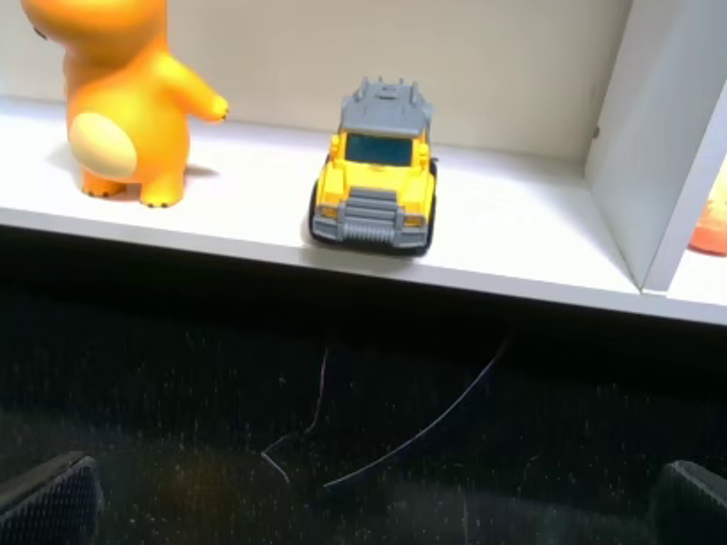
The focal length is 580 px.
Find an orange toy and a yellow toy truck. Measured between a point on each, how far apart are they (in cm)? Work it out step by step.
Orange toy: pixel (134, 91), depth ~ 29.8 cm
Yellow toy truck: pixel (375, 187), depth ~ 27.1 cm
Difference in the image plane ~ 13.6 cm
Depth difference = 29.8 - 27.1 = 2.7 cm
Distance = sqrt(difference in the image plane**2 + depth difference**2) = sqrt(13.6**2 + 2.7**2) = 13.9 cm
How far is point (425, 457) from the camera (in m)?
0.311
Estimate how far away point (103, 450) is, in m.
0.302
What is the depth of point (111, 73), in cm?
29.5
